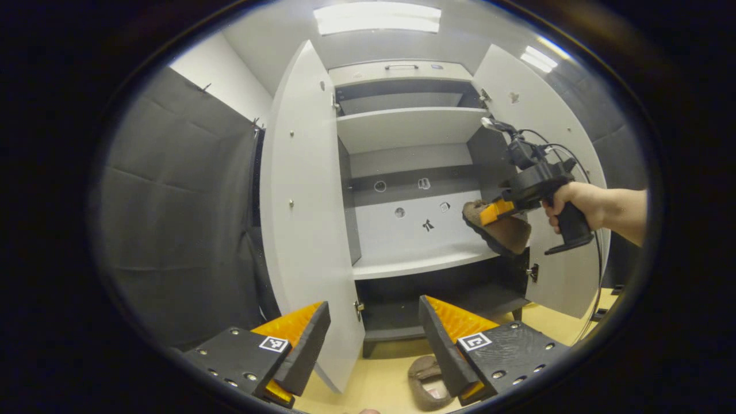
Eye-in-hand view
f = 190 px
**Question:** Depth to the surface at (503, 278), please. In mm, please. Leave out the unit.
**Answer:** 486

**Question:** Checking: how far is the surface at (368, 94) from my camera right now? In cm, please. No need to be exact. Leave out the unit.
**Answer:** 56

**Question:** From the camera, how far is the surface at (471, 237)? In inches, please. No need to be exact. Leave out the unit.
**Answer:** 25

